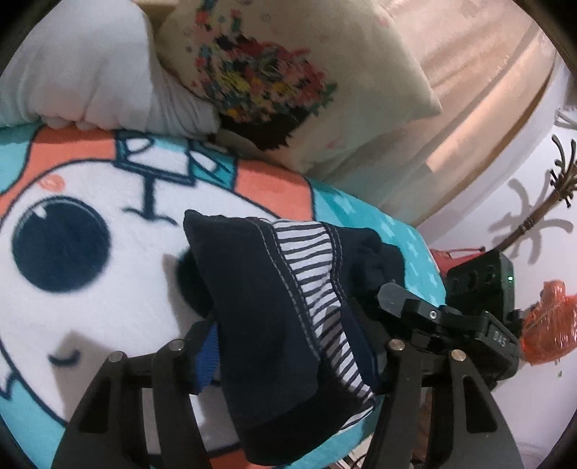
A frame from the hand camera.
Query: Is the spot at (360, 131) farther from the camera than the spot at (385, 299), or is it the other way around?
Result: The spot at (360, 131) sits farther back.
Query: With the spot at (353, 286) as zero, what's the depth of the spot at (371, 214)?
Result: Around 341 millimeters deeper.
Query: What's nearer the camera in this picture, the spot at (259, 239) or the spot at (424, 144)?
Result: the spot at (259, 239)
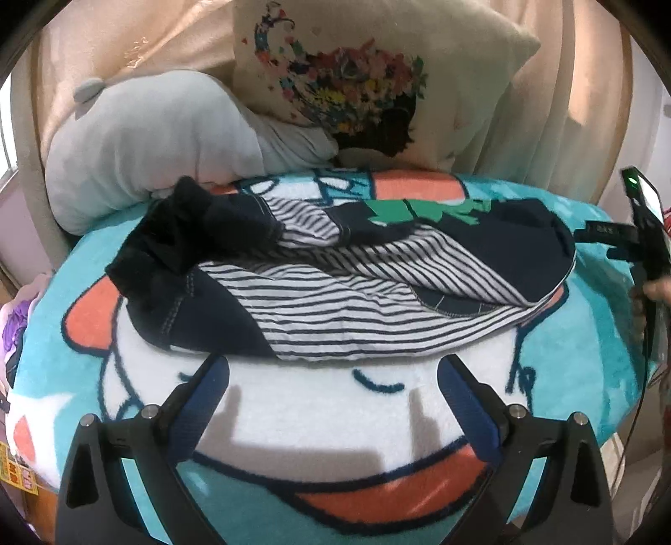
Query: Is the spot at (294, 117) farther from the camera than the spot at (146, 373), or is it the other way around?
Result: The spot at (294, 117) sits farther back.
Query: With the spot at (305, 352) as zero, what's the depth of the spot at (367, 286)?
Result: Around 49 millimeters deeper.
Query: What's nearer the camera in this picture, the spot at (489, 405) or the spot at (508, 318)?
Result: the spot at (489, 405)
